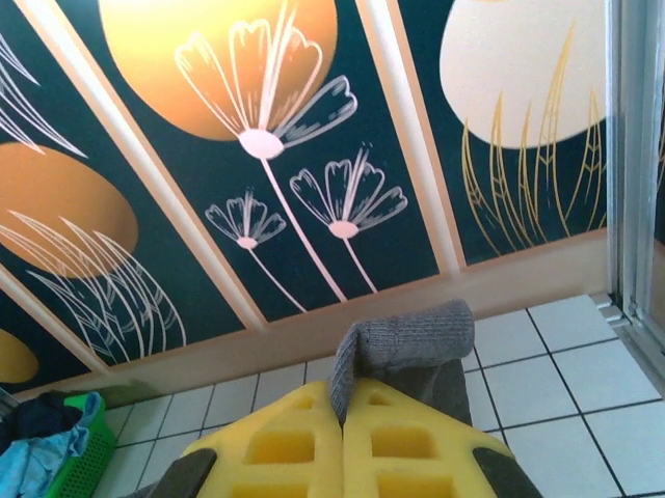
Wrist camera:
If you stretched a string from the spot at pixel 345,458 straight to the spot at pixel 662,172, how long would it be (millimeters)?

approx. 609 mm

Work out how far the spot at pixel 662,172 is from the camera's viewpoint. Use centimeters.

approx. 49.8 cm

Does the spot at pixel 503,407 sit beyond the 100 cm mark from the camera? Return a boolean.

false

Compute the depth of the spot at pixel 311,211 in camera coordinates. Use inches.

approx. 23.4 in

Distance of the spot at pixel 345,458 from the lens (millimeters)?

approx. 61 mm

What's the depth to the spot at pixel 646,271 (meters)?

approx. 0.593 m

